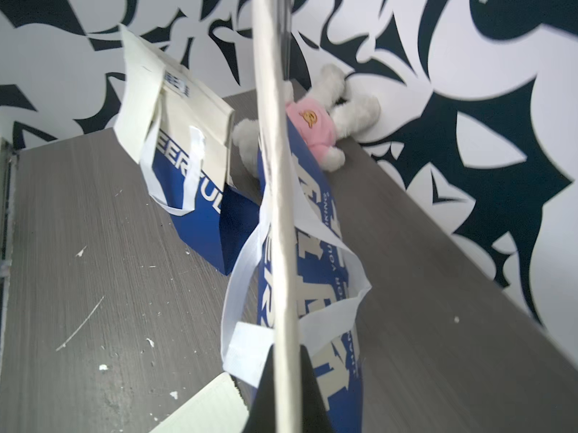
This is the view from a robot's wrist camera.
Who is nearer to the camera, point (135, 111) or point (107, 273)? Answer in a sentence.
Point (135, 111) sits closer.
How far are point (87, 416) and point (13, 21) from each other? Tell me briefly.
Straight line: 64.0 cm.
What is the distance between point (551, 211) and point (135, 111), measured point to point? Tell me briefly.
Roughly 56.5 cm in a straight line.
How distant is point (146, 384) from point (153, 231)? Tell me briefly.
About 22.8 cm, straight-line.
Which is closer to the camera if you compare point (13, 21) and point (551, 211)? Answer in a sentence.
It looks like point (551, 211) is nearer.
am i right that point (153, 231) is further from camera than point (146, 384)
yes
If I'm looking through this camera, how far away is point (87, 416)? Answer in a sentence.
I'd say 30.3 cm.
